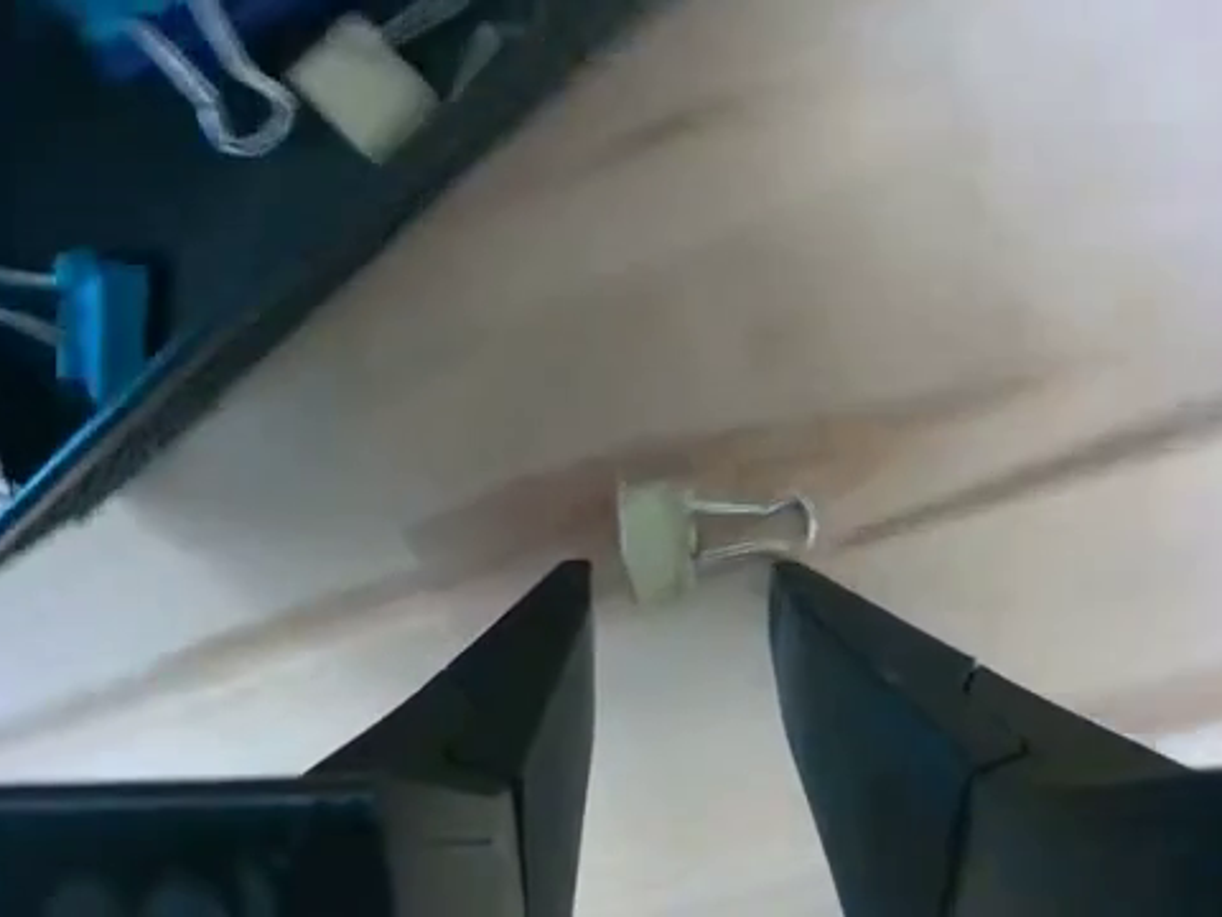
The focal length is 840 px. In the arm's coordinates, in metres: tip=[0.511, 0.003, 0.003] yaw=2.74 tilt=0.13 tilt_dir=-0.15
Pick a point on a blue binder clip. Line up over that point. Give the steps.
Blue binder clip: pixel (98, 289)
Going straight down, the gripper lands at: (703, 571)
Error right in the image ≈ -0.072 m
Error up in the image ≈ 0.040 m
Image right, in the arm's axes = (cos(yaw), sin(yaw)) = (cos(2.74), sin(2.74)) = (-0.920, 0.391)
Image up, in the arm's axes = (-sin(yaw), cos(yaw)) = (-0.391, -0.920)
Move = error right × image right + error up × image up = -0.072 × (-0.920, 0.391) + 0.040 × (-0.391, -0.920) = (0.051, -0.065) m
Goal = tip + move = (0.511, 0.003) + (0.051, -0.065) = (0.562, -0.062) m
Distance to move = √(0.051² + (-0.065)²) = 0.083 m
Lined up before moving (within 0.02 m)? 0.083 ≥ 0.02, so no
